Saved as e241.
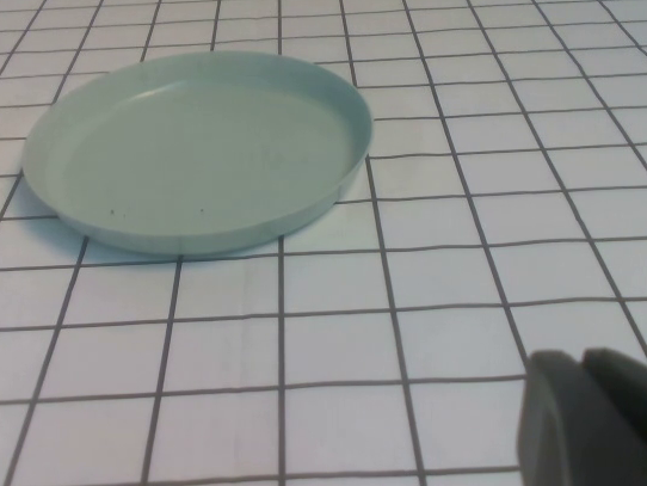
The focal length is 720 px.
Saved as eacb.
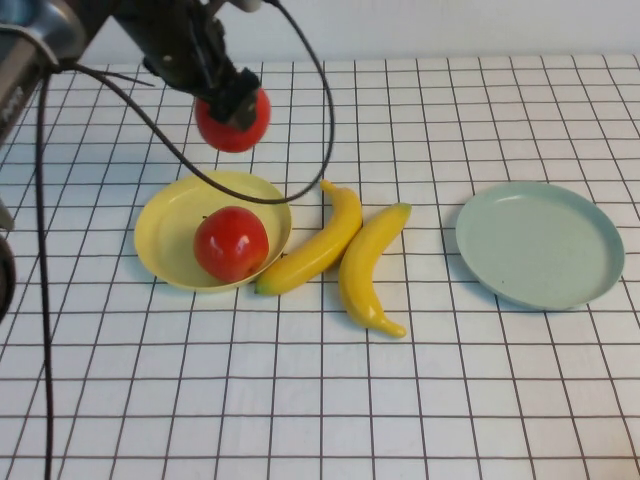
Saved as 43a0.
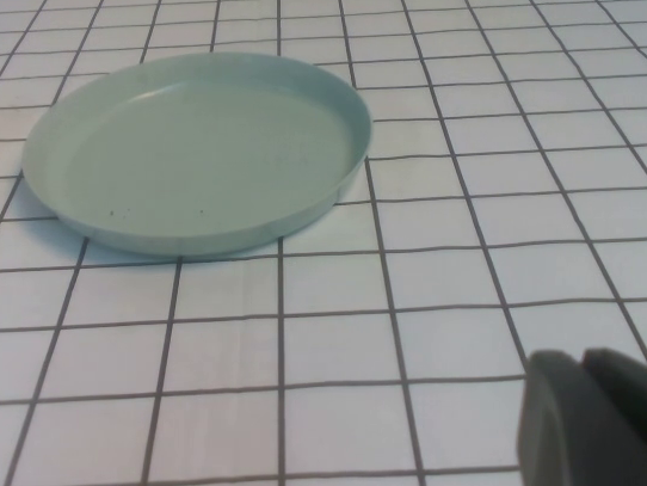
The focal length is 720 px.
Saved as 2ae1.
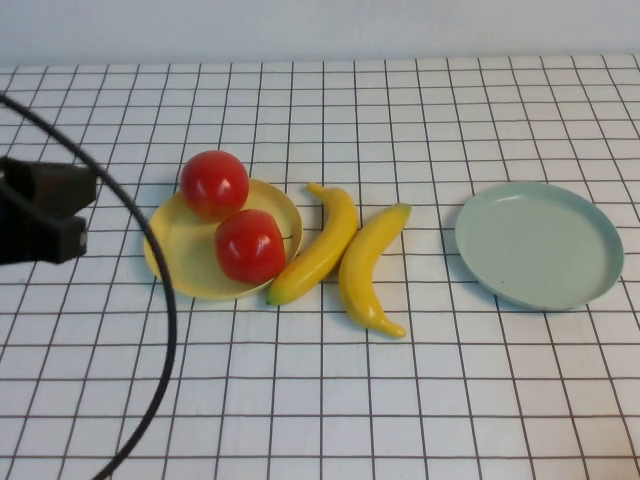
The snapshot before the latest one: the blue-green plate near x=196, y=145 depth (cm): 43.3
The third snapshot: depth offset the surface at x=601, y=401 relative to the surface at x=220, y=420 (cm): -19.0
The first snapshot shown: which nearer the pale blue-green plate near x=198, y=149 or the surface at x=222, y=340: surface at x=222, y=340
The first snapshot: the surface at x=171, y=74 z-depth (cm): 47.8
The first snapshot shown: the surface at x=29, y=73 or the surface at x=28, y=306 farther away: surface at x=29, y=73
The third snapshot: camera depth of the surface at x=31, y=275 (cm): 35.2
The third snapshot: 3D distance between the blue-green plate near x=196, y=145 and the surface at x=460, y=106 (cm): 17.0
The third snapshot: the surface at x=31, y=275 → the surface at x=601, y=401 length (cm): 31.3
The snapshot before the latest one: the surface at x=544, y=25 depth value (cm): 56.1
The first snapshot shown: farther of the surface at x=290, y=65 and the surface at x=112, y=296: surface at x=290, y=65
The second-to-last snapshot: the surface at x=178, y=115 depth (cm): 45.9
